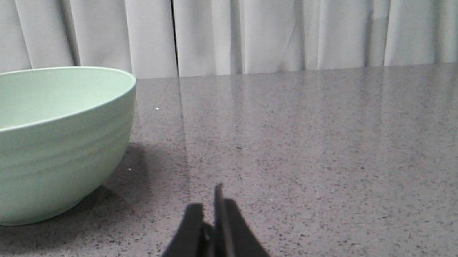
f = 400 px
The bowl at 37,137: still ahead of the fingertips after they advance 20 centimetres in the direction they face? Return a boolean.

False

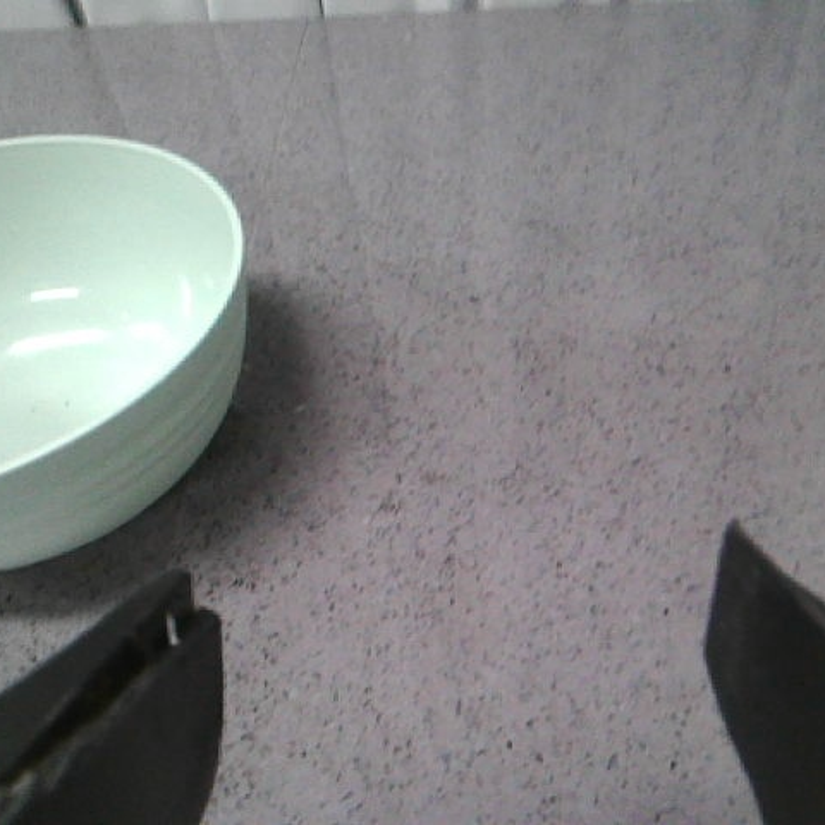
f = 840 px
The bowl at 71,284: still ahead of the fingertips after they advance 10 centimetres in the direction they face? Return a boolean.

True

